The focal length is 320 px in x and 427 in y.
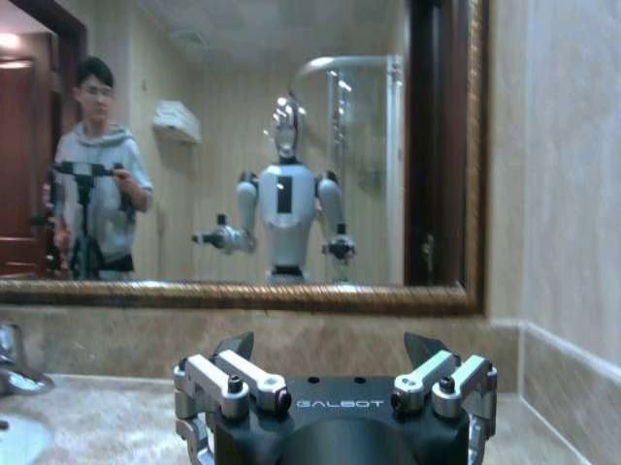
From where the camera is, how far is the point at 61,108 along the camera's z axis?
2.14 m

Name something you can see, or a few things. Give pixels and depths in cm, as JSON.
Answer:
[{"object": "faucet", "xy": [15, 362], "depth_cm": 68.4}]

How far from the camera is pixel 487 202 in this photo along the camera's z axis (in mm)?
693

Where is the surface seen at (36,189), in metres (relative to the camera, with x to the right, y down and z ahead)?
(-1.841, -0.243, 2.098)

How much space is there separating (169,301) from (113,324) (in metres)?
0.15

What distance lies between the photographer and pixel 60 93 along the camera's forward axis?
7.035 ft

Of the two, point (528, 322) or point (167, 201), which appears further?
point (167, 201)

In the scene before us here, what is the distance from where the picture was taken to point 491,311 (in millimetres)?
697

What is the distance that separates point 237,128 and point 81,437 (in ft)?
9.64

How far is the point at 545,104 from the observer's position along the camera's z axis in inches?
24.03

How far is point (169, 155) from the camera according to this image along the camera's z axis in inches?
111.93

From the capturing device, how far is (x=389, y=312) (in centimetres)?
71.1

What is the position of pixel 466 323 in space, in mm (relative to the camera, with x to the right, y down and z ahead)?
(337, 141, 697)

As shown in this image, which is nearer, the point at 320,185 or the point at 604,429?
the point at 604,429

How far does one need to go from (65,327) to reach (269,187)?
36.74 inches

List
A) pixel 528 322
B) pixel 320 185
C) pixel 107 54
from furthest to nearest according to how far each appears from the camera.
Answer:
pixel 107 54 > pixel 320 185 > pixel 528 322

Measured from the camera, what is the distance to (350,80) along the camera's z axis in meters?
2.59

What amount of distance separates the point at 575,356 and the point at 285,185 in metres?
1.20
